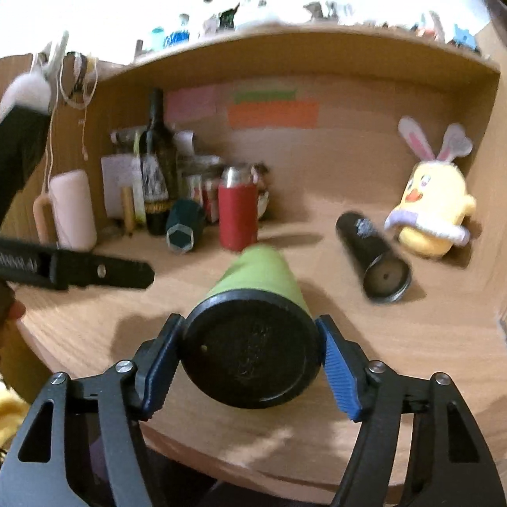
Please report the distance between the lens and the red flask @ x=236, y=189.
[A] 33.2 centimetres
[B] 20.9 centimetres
A

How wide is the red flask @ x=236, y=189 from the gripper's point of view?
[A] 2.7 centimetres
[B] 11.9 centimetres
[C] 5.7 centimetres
C

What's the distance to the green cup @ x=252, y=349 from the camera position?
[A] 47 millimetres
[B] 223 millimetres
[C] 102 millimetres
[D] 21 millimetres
C

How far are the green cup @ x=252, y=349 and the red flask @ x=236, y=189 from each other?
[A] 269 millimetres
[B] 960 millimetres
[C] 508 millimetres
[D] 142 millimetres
A

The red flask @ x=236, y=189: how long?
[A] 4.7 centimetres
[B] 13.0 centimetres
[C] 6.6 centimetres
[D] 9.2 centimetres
B

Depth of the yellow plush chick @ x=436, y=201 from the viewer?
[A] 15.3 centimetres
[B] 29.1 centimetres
B

